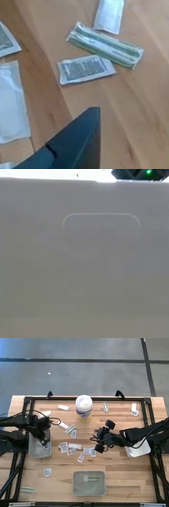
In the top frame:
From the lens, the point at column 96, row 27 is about 364mm away.
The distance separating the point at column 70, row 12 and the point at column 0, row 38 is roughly 95mm.
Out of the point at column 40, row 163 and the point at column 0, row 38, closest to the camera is the point at column 40, row 163.
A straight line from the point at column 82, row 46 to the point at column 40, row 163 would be 285mm long.
